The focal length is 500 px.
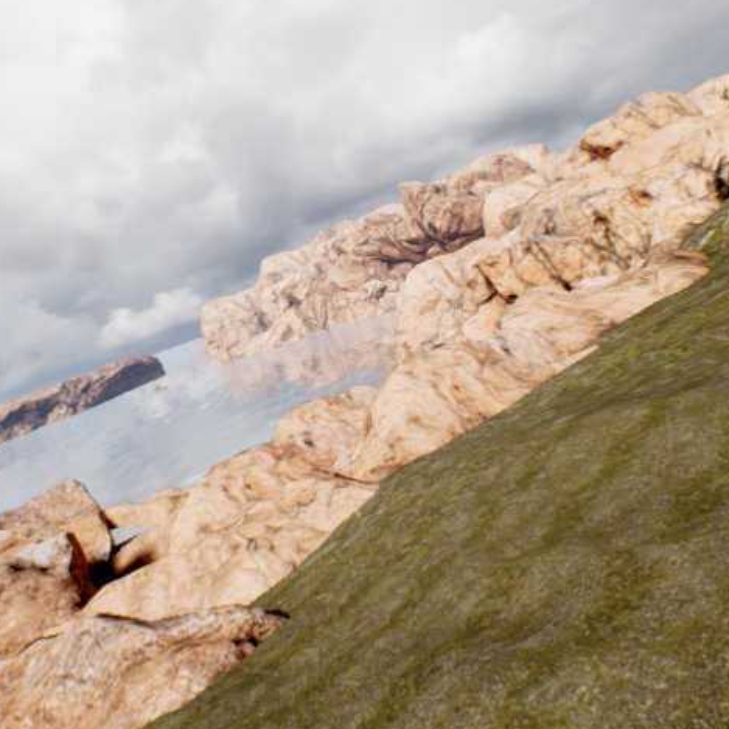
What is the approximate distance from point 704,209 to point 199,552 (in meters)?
66.0

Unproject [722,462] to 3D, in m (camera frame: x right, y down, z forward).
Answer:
(7.77, 2.06, 11.79)

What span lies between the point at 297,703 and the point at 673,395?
46.7 feet

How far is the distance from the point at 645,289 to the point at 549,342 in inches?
440

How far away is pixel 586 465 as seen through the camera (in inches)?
611

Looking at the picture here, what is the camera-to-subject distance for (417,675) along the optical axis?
10.2m

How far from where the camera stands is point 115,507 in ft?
205

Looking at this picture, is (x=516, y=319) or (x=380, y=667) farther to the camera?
(x=516, y=319)

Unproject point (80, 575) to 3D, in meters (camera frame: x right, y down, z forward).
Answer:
(-20.98, 15.33, 36.74)

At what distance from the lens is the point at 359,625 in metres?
14.4

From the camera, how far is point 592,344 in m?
39.9

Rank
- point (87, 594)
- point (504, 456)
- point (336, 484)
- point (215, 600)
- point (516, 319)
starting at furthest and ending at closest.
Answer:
point (516, 319)
point (87, 594)
point (336, 484)
point (215, 600)
point (504, 456)

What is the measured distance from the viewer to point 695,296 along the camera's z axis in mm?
33012

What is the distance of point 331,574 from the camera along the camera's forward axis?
19928 millimetres

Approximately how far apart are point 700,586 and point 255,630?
46.7 ft

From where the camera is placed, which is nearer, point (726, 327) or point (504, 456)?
point (504, 456)

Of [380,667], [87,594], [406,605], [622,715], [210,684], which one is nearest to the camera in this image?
[622,715]

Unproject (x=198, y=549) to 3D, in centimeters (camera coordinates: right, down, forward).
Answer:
(-869, 941, 2617)

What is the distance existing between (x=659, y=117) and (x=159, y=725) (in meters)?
94.6

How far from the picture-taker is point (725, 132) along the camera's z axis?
60131 mm

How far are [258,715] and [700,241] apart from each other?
57.0 metres

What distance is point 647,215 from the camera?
208ft

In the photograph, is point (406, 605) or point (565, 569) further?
point (406, 605)
